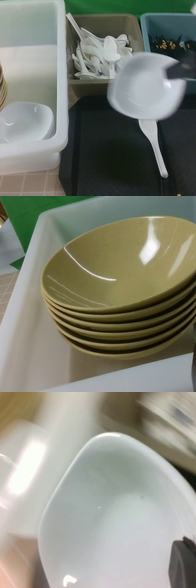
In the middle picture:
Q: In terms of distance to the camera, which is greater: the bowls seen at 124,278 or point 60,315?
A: the bowls seen at 124,278
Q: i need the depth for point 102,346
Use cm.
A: About 25.6 centimetres from the camera.
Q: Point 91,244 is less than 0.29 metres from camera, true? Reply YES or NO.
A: NO
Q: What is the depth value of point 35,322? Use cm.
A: Its depth is about 31.3 centimetres.
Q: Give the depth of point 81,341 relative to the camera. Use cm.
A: Maybe 26.3 centimetres.
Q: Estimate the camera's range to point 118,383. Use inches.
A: I'd estimate 6.8 inches.
